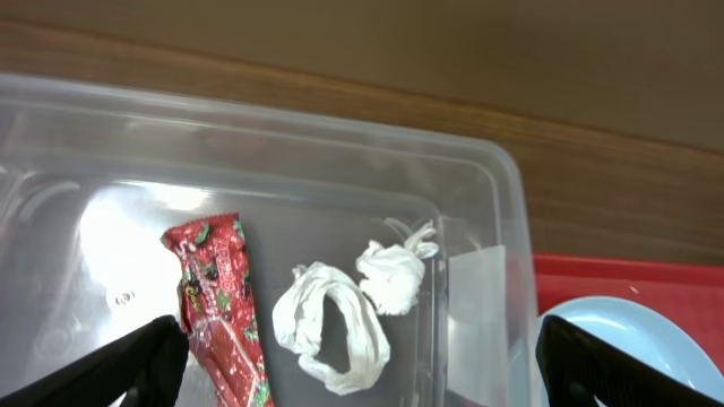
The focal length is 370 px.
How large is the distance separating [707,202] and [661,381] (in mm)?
375

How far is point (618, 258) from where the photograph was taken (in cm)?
28.6

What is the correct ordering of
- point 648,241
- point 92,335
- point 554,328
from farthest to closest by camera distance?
point 648,241 > point 92,335 > point 554,328

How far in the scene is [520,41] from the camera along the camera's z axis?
1.150ft

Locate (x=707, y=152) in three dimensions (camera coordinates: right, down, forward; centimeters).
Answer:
(32.8, -5.0, 34.5)

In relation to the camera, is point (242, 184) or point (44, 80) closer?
point (44, 80)

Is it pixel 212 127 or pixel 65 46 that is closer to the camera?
pixel 212 127

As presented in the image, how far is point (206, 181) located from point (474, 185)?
18.2 cm

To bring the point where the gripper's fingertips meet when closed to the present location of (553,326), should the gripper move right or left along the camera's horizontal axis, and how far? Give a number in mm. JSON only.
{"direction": "right", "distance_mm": 47}

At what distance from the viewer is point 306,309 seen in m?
0.23

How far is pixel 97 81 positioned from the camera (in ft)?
0.92

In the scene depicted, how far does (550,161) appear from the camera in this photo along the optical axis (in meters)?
0.32

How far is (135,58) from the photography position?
291mm

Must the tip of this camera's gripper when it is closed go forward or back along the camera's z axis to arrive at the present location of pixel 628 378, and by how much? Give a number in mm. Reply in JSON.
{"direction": "back", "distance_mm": 32}

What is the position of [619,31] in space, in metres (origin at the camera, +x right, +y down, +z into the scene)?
(0.265, -0.180, 0.375)

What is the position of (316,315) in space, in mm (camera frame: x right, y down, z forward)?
(-29, 70, 231)

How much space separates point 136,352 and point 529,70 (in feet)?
1.21

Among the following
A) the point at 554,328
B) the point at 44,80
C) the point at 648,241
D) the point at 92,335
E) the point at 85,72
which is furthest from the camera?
the point at 648,241

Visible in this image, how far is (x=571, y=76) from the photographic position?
1.132ft

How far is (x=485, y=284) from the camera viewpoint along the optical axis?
0.20 meters

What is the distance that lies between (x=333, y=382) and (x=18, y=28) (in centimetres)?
35.5

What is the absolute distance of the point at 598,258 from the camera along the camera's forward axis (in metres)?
0.28

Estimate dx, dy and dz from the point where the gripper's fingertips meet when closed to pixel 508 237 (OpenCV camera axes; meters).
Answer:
(0.073, -0.017, 0.085)

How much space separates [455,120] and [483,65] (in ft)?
0.22

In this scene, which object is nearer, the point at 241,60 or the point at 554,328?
the point at 554,328

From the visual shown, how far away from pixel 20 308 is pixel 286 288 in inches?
6.35

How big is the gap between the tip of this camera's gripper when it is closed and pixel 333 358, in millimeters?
160
